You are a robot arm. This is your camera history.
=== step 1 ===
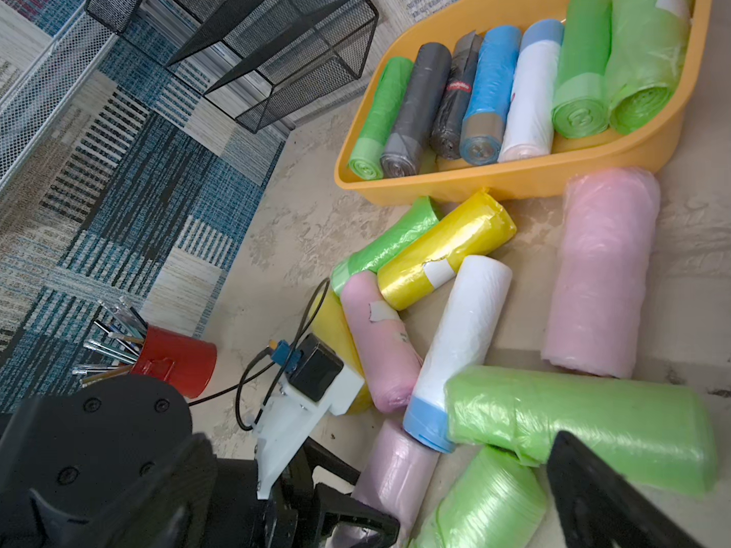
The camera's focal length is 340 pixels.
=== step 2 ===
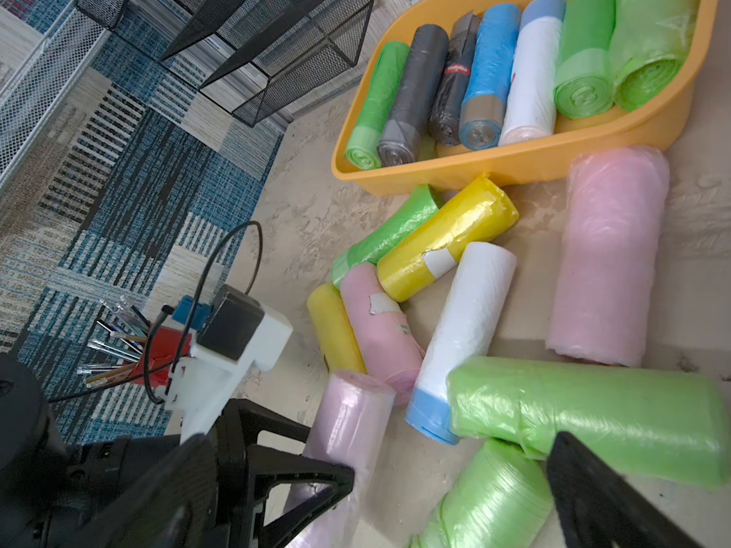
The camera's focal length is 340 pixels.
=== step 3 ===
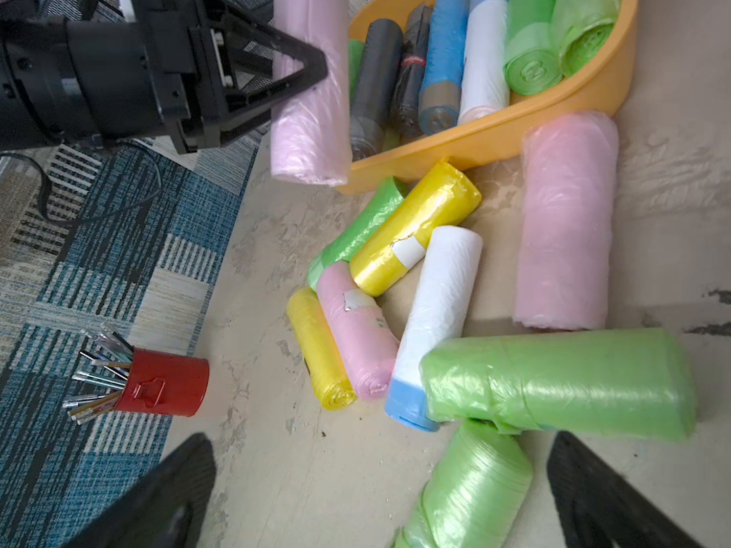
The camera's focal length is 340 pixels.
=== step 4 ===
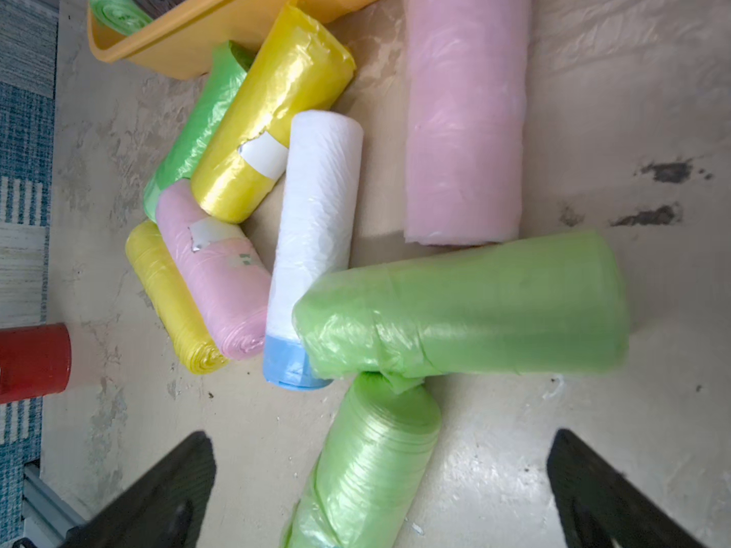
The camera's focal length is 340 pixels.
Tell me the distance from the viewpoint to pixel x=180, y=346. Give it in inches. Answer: 10.1 inches.
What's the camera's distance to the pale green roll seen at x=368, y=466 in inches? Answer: 6.3 inches.
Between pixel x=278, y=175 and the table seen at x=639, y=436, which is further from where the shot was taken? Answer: Pixel x=278, y=175.
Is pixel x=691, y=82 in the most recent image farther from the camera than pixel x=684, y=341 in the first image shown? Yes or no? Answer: No.
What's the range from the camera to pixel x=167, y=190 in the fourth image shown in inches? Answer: 10.6 inches.
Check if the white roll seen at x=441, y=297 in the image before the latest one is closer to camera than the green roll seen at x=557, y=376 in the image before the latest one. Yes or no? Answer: No.
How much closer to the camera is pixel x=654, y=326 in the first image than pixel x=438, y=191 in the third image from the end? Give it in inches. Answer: 5.7 inches.
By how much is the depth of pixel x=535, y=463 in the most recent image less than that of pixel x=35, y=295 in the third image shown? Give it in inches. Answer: 17.3 inches.
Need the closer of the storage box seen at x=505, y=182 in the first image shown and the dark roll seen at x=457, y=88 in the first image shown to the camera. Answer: The storage box.
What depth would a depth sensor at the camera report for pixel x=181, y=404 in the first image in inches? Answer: 7.1 inches.
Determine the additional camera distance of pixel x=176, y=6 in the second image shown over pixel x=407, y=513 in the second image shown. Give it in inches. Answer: 14.3 inches.
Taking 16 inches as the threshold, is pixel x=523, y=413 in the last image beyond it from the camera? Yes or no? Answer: No.
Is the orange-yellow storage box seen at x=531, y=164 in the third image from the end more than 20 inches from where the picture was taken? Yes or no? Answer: No.
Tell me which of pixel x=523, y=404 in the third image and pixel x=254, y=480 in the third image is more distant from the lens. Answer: Pixel x=254, y=480 in the third image.
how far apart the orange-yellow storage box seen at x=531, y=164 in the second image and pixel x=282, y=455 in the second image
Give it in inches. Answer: 10.3 inches.
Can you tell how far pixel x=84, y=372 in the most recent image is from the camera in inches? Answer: 18.3 inches.
